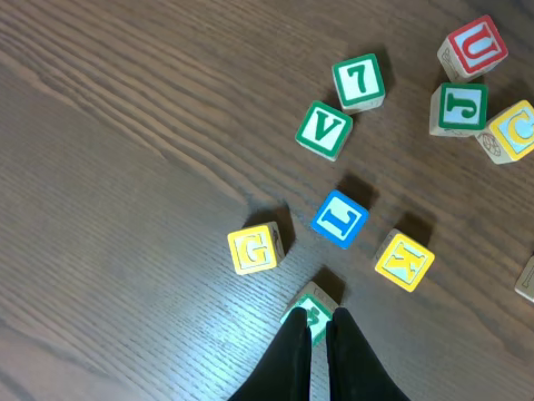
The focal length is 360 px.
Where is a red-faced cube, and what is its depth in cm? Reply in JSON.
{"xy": [472, 50], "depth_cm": 23.4}
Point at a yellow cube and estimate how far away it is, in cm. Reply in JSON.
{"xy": [403, 257], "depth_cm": 24.2}
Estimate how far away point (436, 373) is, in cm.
27.2
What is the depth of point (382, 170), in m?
0.271
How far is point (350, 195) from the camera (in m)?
0.274
